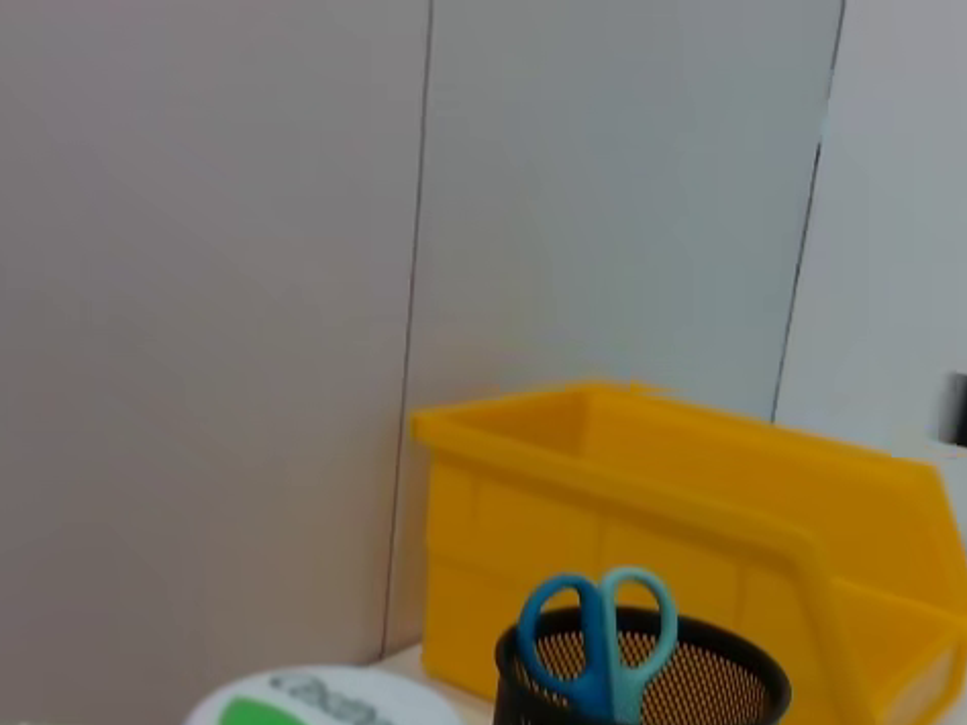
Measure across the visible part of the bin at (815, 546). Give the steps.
True size ≈ 23.7 cm
Opposite edges: (426, 522), (965, 670)
Apparent size = √((965 − 426)² + (670 − 522)²) = 559 px
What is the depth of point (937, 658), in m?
0.496
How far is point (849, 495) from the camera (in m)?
0.555
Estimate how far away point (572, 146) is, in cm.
59.1
